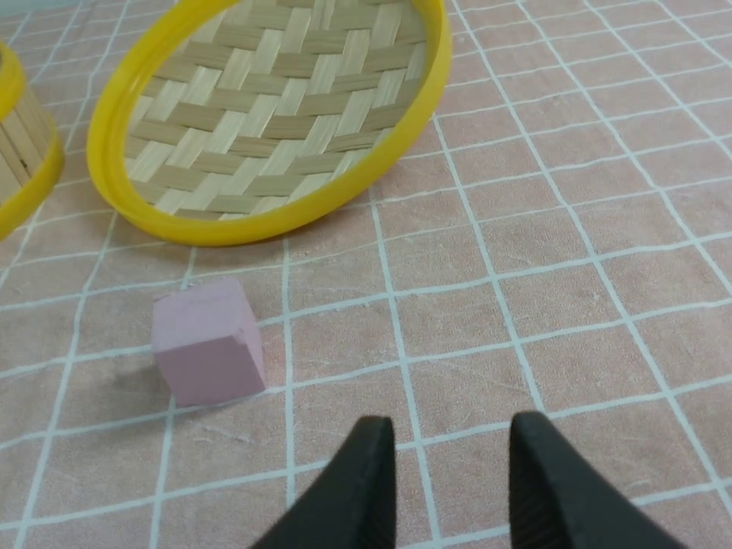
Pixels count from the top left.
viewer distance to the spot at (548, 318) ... 29.2 cm.
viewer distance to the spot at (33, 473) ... 27.9 cm.
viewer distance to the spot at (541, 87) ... 44.6 cm.
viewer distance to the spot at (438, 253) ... 33.6 cm.
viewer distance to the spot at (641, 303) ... 29.0 cm.
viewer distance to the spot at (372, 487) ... 8.9 cm.
